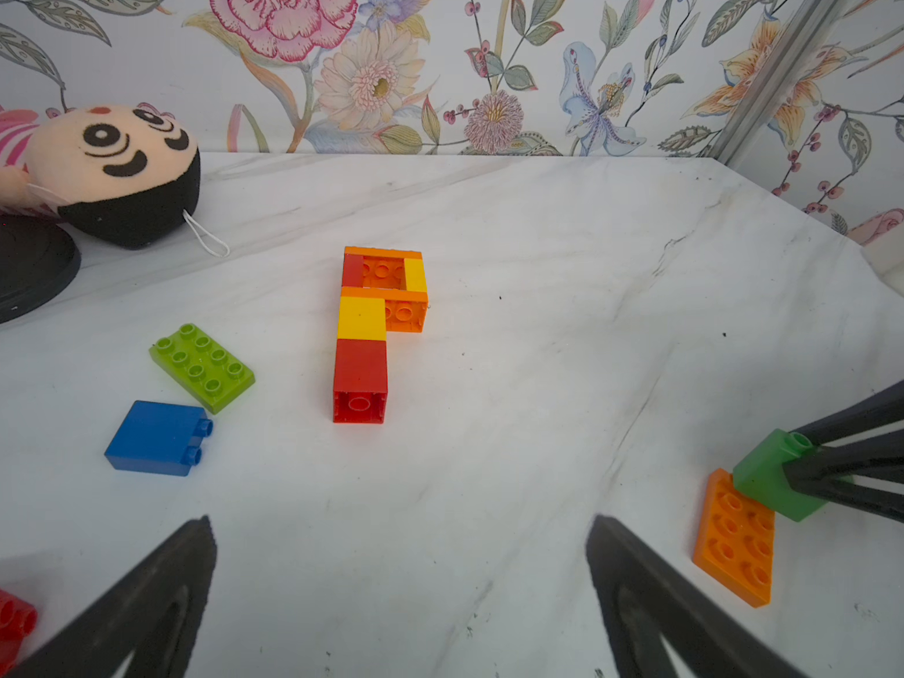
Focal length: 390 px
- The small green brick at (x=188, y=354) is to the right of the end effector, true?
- no
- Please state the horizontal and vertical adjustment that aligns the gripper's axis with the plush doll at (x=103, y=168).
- Aligning the claw with the plush doll at (x=103, y=168) in the gripper's frame takes 0.206 m to the left and 0.054 m up.
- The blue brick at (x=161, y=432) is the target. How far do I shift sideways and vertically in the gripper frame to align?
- In gripper coordinates, pointing the fingers straight at the blue brick at (x=161, y=432) calls for a shift of 0.129 m to the left and 0.056 m down.
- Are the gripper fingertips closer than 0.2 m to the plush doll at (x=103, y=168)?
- no
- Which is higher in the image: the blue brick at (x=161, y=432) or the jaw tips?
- In the image, the blue brick at (x=161, y=432) appears higher than the jaw tips.
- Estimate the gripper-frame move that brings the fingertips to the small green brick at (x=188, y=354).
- Move the gripper 0.136 m to the left, 0.043 m down and 0.151 m forward.
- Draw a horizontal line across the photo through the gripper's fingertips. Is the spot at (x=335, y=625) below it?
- Yes.
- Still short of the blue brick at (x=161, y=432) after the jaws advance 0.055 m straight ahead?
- yes
